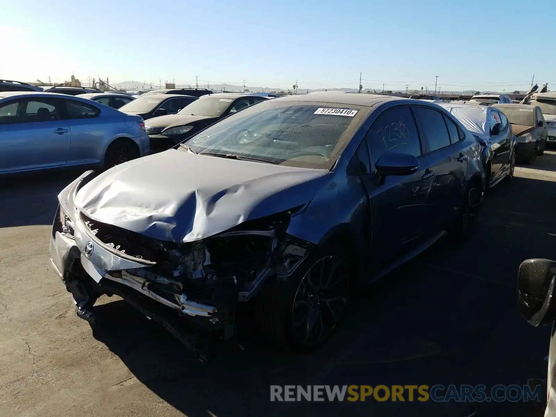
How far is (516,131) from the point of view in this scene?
40.9 ft

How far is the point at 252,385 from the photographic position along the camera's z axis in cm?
304

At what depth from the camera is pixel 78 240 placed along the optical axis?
3117 mm

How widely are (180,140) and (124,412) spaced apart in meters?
7.84

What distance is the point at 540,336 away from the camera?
148 inches

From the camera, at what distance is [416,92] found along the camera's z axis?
4619 centimetres

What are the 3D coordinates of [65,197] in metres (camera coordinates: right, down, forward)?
(-1.61, -0.08, 3.68)

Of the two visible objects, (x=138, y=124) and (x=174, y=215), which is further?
(x=138, y=124)

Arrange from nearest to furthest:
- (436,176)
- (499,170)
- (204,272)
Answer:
(204,272), (436,176), (499,170)

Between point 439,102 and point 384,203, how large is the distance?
8.81 m

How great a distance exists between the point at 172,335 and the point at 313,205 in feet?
3.92

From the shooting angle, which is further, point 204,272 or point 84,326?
point 84,326

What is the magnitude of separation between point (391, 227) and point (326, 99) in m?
1.35

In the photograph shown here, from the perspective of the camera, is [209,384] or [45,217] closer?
[209,384]

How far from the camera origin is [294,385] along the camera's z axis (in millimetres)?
3055

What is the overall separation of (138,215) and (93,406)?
113cm

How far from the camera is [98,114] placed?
29.0 feet

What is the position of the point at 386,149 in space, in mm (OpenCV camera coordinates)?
(905, -489, 4039)

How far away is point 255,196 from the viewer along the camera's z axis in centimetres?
297

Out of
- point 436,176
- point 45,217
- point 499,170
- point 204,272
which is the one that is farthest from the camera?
point 499,170

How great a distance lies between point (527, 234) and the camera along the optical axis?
638 cm

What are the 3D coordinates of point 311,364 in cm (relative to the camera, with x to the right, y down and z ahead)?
(22, 105, 327)

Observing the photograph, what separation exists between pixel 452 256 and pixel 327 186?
2747mm
